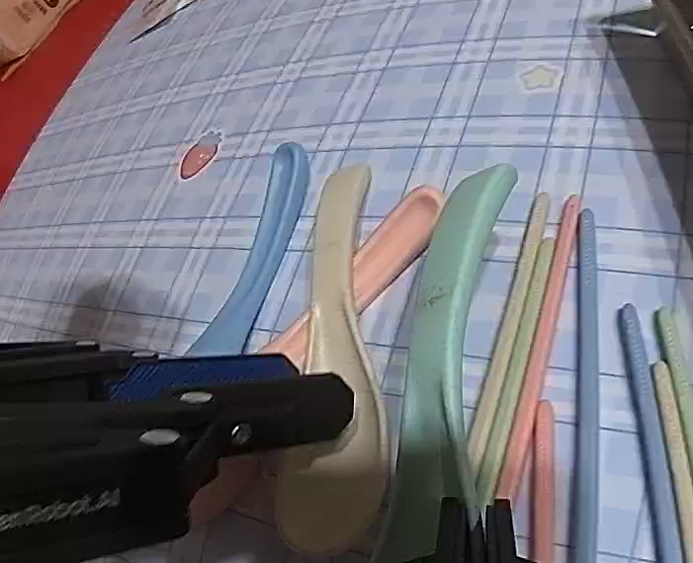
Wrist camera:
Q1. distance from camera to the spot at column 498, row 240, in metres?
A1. 0.200 m

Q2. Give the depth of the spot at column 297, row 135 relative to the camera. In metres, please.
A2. 0.280 m

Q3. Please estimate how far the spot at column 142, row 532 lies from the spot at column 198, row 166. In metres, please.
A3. 0.241 m

